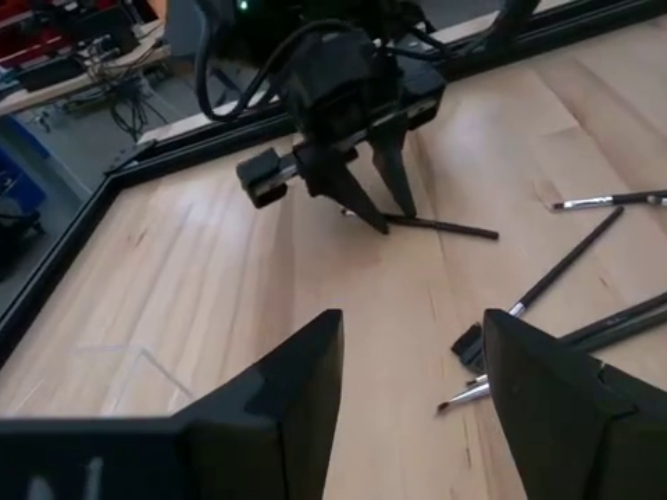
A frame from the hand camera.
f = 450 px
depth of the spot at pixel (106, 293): 0.439 m
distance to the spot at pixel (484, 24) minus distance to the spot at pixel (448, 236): 0.255 m
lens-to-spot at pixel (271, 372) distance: 0.074 m
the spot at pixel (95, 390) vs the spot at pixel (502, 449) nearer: the spot at pixel (502, 449)
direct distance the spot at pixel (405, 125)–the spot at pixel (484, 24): 0.332 m
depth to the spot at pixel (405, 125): 0.355 m
